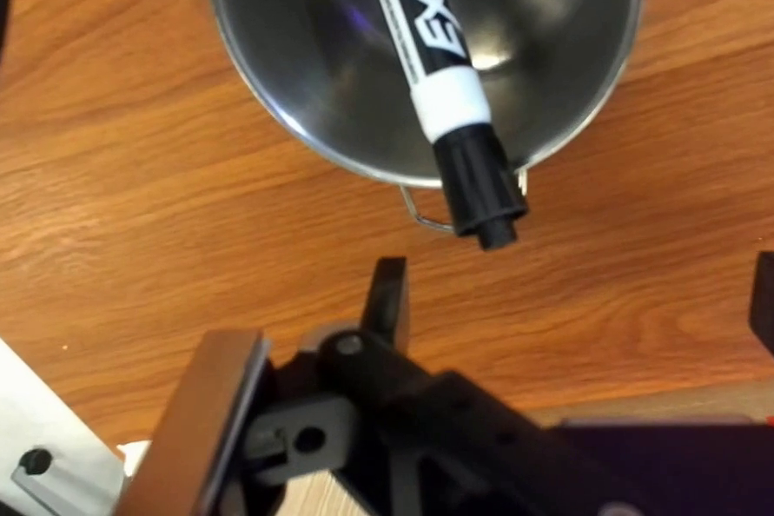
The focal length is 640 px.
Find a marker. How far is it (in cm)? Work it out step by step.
Position in the image: (482, 191)
Endpoints: (405, 74), (468, 53)
Size in pixels = sqrt((468 - 405)**2 + (74 - 53)**2) = 66 px
True size ~ 1.6 cm
Distance = focal length * true size / size in pixels = 640 * 1.6 / 66 = 15.5 cm
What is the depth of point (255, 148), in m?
0.264
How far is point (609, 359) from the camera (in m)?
0.298
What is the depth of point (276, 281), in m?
0.301
